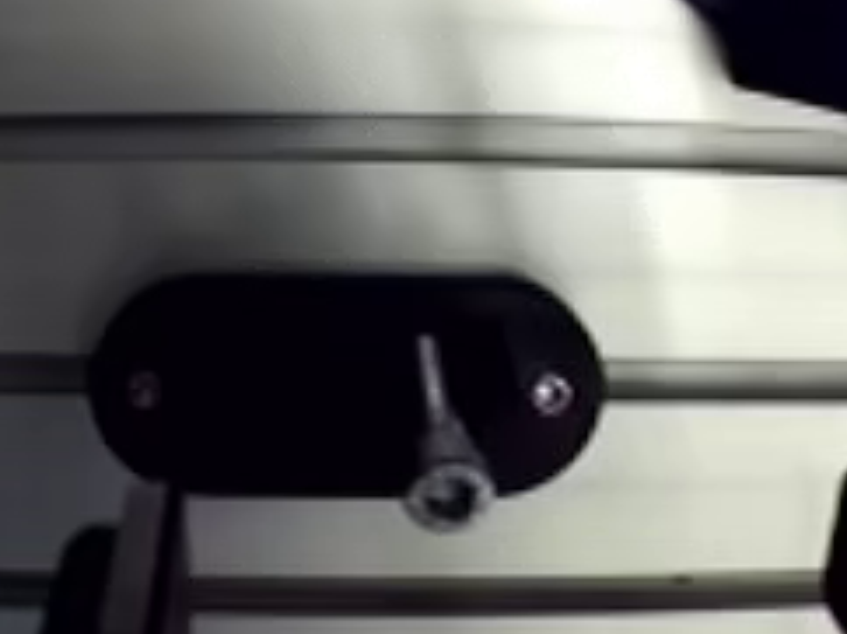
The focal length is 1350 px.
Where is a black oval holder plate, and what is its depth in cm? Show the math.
Position in the image: (250, 376)
Edges: (89, 385), (603, 385)
Span in the image = 603 − 89 = 514 px
Physical span ≈ 10.4 cm
Depth = focal length × physical span / span in the image = 1350 × 10.4 / 514 = 27.3 cm
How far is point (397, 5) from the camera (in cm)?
25.8
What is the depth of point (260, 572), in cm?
29.1
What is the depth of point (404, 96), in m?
0.263
